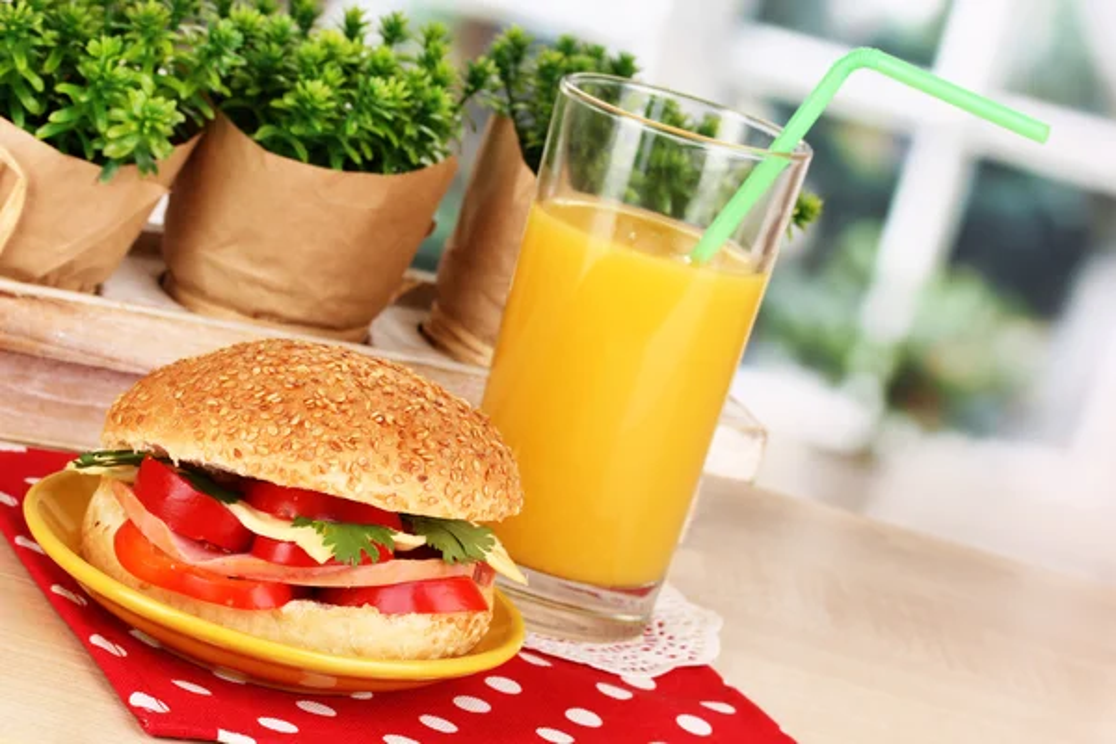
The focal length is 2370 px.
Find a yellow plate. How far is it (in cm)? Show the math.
Pixel: (233, 646)
Endpoints: (32, 534), (504, 661)
Span in pixels = sqrt((504 - 32)**2 + (661 - 534)**2) = 489 px
Real span ~ 12.0 cm
Distance from the camera = focal length * real span / span in pixels = 2370 * 12.0 / 489 = 58.2 cm
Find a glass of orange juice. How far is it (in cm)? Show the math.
Pixel: (624, 343)
Endpoints: (573, 633), (668, 92)
Span in pixels = sqrt((668 - 573)**2 + (633 - 92)**2) = 549 px
Real span ~ 15.8 cm
Distance from the camera = focal length * real span / span in pixels = 2370 * 15.8 / 549 = 68.2 cm
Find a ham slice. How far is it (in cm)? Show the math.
Pixel: (276, 570)
Endpoints: (127, 514), (488, 581)
Span in pixels = sqrt((488 - 127)**2 + (581 - 514)**2) = 367 px
Real span ~ 9.1 cm
Distance from the camera = focal length * real span / span in pixels = 2370 * 9.1 / 367 = 58.8 cm
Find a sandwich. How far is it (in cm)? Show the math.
Pixel: (304, 499)
Endpoints: (77, 458), (519, 573)
Span in pixels = sqrt((519 - 77)**2 + (573 - 458)**2) = 457 px
Real span ~ 11.5 cm
Distance from the camera = focal length * real span / span in pixels = 2370 * 11.5 / 457 = 59.6 cm
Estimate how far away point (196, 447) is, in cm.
58.9
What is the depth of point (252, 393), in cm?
60.2
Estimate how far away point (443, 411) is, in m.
0.626
